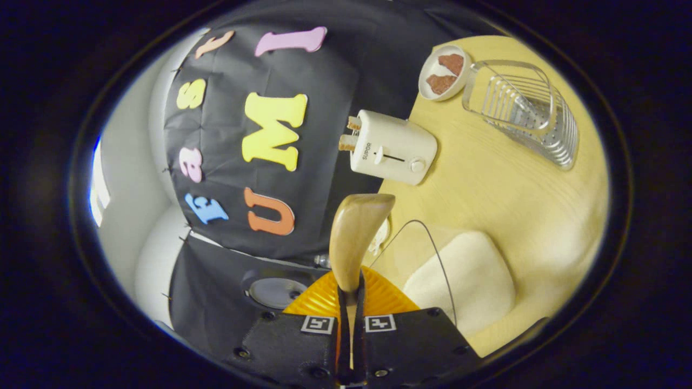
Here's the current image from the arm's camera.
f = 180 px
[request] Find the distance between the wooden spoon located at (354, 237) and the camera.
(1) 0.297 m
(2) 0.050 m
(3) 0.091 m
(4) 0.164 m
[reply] 3
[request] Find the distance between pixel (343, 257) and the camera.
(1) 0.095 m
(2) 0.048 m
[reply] 1
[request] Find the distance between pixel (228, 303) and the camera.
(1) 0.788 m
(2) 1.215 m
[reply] 1
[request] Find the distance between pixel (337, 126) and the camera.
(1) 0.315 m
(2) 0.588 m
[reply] 2
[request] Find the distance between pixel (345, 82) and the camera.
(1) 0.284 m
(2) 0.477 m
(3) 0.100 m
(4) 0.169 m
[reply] 2
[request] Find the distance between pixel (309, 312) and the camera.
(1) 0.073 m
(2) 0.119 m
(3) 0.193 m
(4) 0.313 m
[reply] 1
